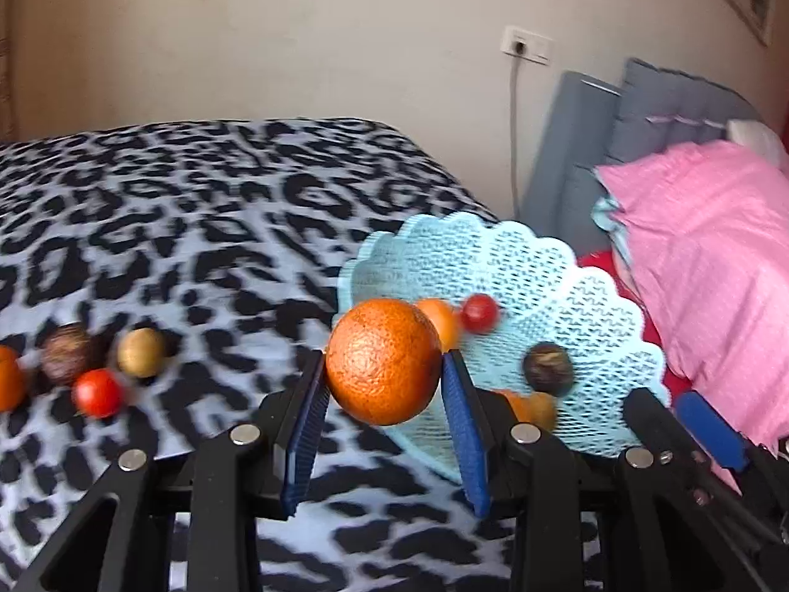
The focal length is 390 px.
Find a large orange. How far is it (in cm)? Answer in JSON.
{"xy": [383, 352], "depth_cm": 10.7}
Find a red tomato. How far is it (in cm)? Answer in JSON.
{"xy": [97, 395], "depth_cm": 15.4}
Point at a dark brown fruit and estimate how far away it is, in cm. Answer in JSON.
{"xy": [547, 369], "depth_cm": 22.7}
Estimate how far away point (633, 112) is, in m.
0.979
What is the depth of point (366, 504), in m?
0.164
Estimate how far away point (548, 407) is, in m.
0.193
